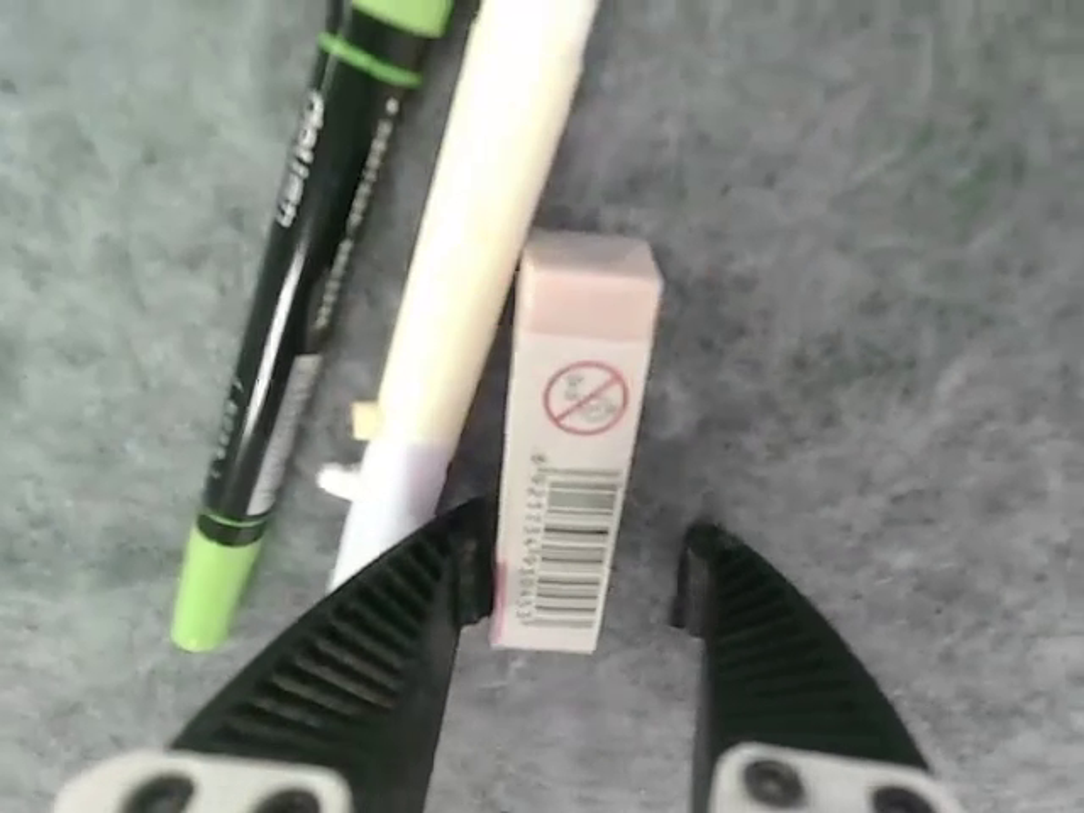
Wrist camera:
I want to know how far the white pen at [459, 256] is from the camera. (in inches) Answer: 3.6 inches, roughly.
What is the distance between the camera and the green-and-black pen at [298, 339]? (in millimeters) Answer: Looks like 98 millimeters.
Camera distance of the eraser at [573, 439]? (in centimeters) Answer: The camera is 9.2 centimeters from the eraser at [573, 439].
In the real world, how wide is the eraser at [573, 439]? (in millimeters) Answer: 16 millimeters
